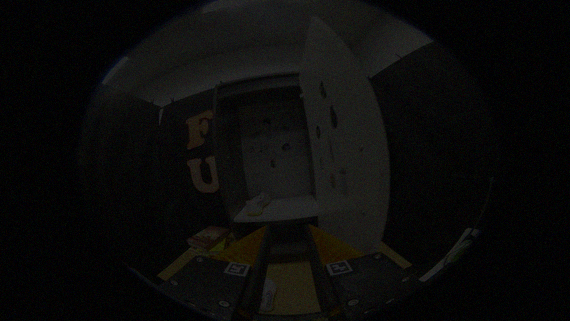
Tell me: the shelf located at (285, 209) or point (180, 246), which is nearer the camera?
The shelf located at (285, 209)
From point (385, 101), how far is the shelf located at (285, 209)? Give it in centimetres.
Around 111.4 centimeters
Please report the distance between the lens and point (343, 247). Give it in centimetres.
Around 9.5 centimeters
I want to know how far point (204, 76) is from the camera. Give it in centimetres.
Around 96.2 centimeters
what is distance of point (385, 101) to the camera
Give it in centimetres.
Around 83.5 centimeters
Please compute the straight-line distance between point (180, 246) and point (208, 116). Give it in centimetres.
Around 121.0 centimeters
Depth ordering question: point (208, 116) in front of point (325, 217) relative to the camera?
No
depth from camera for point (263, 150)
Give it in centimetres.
Around 78.4 centimeters
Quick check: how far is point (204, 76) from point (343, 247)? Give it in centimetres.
Around 160.5 centimeters
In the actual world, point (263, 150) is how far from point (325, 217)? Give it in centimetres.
Around 52.1 centimeters
